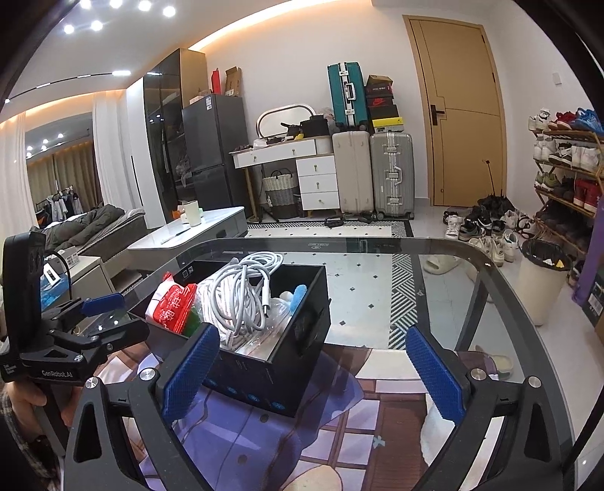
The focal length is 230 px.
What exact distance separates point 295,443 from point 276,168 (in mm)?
2369

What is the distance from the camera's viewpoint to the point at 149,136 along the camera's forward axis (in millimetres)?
2115

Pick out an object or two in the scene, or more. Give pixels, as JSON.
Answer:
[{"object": "bin", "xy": [544, 283]}]

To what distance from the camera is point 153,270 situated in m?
1.029

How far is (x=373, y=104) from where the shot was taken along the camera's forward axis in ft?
5.187

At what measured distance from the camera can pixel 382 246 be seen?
1.486 ft

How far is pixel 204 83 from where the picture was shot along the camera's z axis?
189.2cm

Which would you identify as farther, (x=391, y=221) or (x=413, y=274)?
(x=391, y=221)

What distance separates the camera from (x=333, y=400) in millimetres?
167

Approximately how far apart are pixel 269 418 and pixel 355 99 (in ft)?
6.612

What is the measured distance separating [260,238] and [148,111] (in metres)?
3.089

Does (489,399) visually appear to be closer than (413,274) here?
Yes

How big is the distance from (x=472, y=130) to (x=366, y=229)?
5.145 feet

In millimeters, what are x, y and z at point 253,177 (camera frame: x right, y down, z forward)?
(-629, -883, 2269)

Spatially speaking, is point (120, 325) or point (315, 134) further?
point (315, 134)

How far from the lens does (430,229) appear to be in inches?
62.33

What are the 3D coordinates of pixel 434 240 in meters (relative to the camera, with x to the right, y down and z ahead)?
(0.247, -0.042, 0.426)

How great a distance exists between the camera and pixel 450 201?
2.041 metres
